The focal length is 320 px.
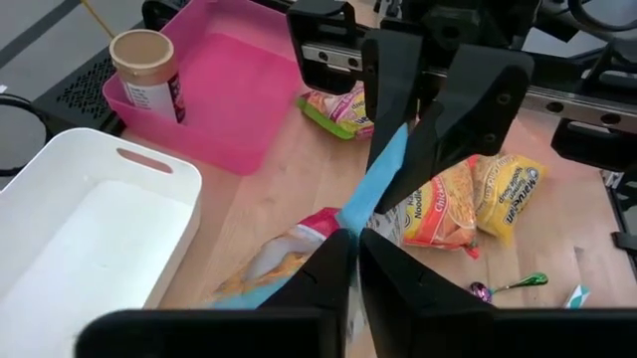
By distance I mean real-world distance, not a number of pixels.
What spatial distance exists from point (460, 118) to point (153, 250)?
1.053ft

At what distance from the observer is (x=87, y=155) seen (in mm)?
312

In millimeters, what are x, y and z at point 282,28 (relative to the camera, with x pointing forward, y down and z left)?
(507, -244, 61)

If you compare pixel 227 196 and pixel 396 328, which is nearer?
pixel 396 328

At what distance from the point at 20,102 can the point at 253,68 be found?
3.571 feet

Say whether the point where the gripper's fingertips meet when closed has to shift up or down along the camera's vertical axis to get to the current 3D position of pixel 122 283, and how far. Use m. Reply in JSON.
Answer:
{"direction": "down", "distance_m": 0.080}

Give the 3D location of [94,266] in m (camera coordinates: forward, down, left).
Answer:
(0.313, 0.082, 0.223)

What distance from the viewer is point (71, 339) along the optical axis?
27.9 centimetres

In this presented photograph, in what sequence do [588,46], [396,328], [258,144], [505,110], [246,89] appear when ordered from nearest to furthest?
[396,328] < [505,110] < [258,144] < [246,89] < [588,46]

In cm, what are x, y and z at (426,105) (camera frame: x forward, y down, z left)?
(17.6, -4.2, -5.8)

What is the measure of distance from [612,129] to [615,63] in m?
0.033

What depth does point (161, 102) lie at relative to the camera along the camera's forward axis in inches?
13.82

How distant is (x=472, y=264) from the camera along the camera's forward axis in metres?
0.407

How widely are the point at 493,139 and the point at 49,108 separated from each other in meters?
0.874

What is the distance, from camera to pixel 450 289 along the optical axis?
2.51 inches

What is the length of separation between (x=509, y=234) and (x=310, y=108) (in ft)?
1.031

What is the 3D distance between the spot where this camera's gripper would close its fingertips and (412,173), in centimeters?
4.1

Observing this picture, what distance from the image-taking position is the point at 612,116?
0.434 feet

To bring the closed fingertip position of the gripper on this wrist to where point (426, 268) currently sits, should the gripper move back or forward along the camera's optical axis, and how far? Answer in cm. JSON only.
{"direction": "back", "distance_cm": 3.5}

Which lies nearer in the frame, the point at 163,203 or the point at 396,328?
the point at 396,328

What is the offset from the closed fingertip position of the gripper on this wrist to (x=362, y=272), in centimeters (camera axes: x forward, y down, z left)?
(-1.4, 0.8, -0.2)

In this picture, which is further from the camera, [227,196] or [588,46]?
[588,46]

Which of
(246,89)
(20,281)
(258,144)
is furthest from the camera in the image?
(246,89)

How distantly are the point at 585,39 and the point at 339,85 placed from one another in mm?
832

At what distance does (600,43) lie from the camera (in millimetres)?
720

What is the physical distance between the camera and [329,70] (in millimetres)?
204

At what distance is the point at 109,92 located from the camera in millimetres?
344
